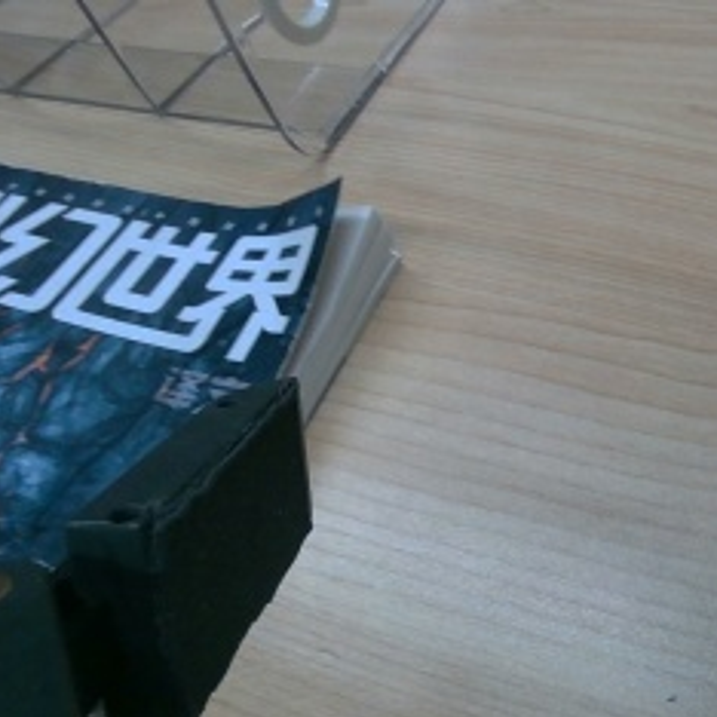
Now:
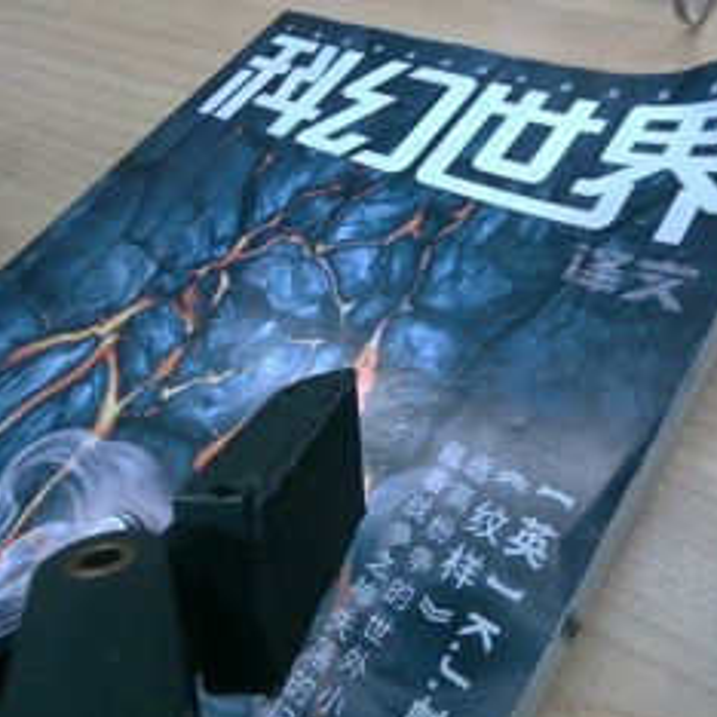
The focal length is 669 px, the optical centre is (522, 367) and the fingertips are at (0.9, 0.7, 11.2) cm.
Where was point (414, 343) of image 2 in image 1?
[22, 472]
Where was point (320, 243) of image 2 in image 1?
out of view
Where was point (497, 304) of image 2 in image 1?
[99, 428]
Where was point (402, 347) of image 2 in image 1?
[11, 477]
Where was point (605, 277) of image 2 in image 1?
[185, 395]
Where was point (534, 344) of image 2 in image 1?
[120, 462]
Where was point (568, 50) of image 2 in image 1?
[219, 181]
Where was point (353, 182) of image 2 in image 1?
out of view
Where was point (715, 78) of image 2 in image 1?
[290, 212]
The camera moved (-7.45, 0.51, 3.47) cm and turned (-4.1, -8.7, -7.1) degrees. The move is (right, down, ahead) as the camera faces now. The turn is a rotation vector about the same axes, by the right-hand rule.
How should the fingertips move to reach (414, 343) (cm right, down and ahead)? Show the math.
In image 1: (22, 472)
Lens distortion: small
With the camera's turn undone = (22, 472) rotated by (4.1, 8.7, 7.1) degrees = (162, 366)
Parallax in x = 162 − 414 = -252 px
Pixels from centre = 162 − 522 = -360 px
Depth = (focal length × move right − pixels from centre × move ahead) ÷ parallax = (669 × (-7.45) − (-360) × 3.47) ÷ (-252) = (-4984.05 − (-1249.2)) ÷ (-252) = -3734.85 ÷ (-252) = 14.8 cm
Right of the camera = (x − centre x) × depth ÷ focal length = (414 − 522) × 14.8 ÷ 669 = -2.4 cm
Down from the camera = (y − centre y) × depth ÷ focal length = (343 − 367) × 14.8 ÷ 669 = -0.5 cm
From the fingertips = (right, down, depth) − fingertips = (-2.4, -0.5, 14.8) − (0.9, 0.7, 11.2) = (-3.3, -1.2, 3.6) cm
Would closing now pinch that exact spot? no
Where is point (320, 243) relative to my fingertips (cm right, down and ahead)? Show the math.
In image 1: out of view, so can't triangulate
Estimated depth ≈ 16.6 cm
Right of the camera = (x − centre x) × depth ÷ focal length = (320 − 522) × 16.6 ÷ 669 = -5.0 cm
Down from the camera = (y − centre y) × depth ÷ focal length = (243 − 367) × 16.6 ÷ 669 = -3.1 cm
From the fingertips = (right, down, depth) − fingertips = (-5.0, -3.1, 16.6) − (0.9, 0.7, 11.2) = (-5.9, -3.8, 5.4) cm
Would closing now pinch that exact spot? no
